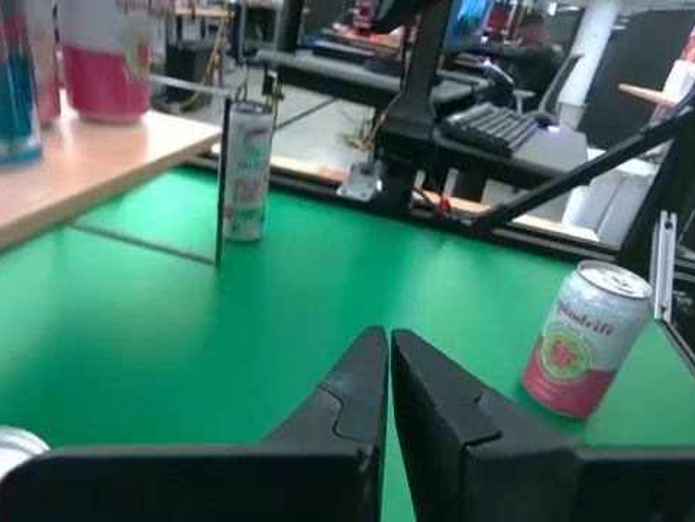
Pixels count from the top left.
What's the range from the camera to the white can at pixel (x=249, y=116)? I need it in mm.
487 millimetres.
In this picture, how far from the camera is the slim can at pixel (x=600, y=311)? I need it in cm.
34.2 centimetres.
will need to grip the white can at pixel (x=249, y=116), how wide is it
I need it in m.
0.047 metres.
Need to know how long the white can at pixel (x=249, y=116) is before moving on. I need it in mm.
155 millimetres.
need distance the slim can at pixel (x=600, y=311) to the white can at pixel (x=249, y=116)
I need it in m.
0.371 metres.
